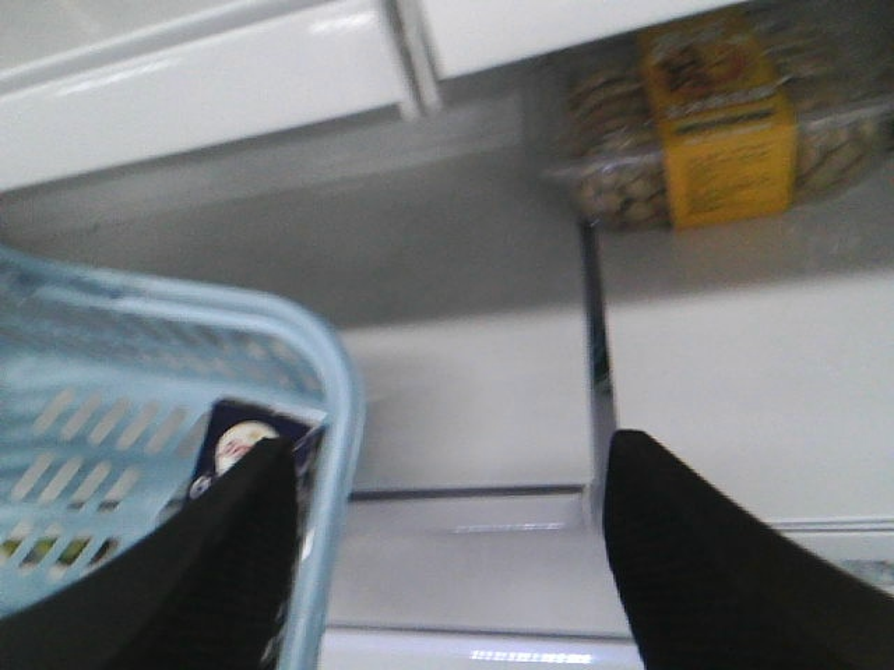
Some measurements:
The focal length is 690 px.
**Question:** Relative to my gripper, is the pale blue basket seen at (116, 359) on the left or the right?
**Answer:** left

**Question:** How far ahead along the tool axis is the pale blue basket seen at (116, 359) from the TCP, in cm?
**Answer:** 26.2 cm

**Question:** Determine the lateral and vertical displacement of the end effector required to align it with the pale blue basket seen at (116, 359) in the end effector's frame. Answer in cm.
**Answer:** left: 18.7 cm, down: 9.5 cm

